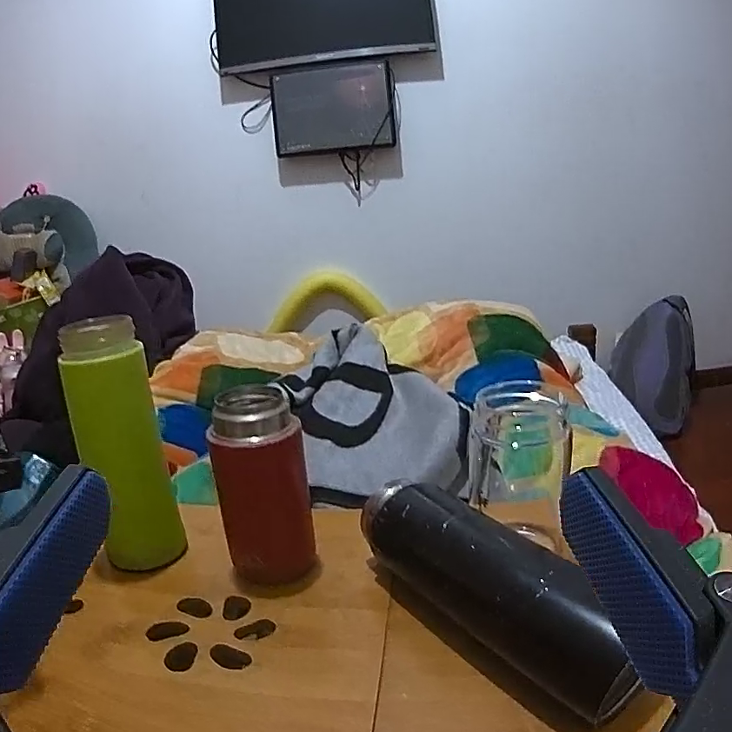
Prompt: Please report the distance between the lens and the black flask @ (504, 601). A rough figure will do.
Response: approximately 23 centimetres

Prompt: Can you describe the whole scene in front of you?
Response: A wooden table holds an upright green bottle, an upright red flask, a clear glass container and a black flask lying on its side. Behind it is a bed with a colourful patterned cover and a grey and black cloth on top. A screen and a smaller dark panel hang on the pale wall beyond.

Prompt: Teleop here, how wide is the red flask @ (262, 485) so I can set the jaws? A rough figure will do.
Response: approximately 6 centimetres

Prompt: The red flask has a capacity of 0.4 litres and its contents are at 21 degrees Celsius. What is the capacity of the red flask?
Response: The red flask has a capacity of 0.4 litres.

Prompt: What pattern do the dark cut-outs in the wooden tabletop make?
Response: The cut-outs are arranged in a ring like the petals of a flower.

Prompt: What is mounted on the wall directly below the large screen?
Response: A smaller dark, flat rectangular panel with cables hanging from it is mounted below the screen.

